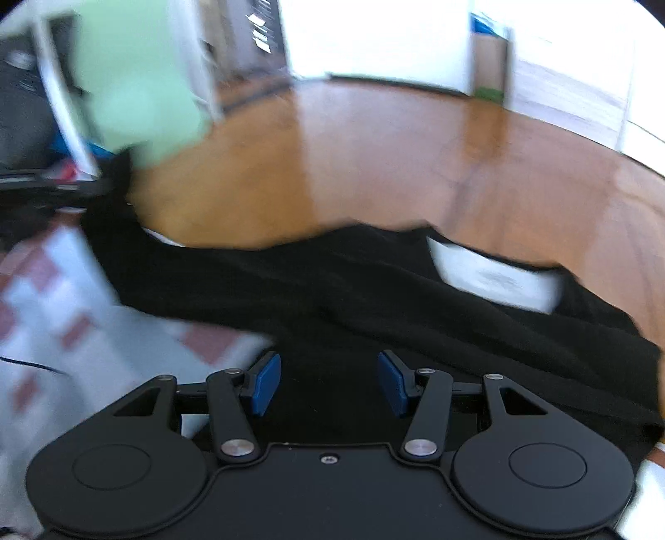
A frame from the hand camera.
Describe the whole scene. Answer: A black garment with a pale patch near its neckline is spread out in front of a dark gripper with blue-tipped fingers. Beneath and beyond it is a shiny brown surface, with a blurry checked red and white area on the left. White panels and a pale green shape are in the background.
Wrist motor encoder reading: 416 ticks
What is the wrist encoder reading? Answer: The wrist motor encoder reads 416 ticks.
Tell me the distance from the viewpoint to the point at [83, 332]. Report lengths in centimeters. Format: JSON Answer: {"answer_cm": 32.0}
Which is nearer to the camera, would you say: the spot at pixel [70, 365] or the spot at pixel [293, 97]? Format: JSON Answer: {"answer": "spot at pixel [70, 365]"}
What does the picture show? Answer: A black gripper with blue fingertips is in front of a black garment laid out near a glossy brown surface.
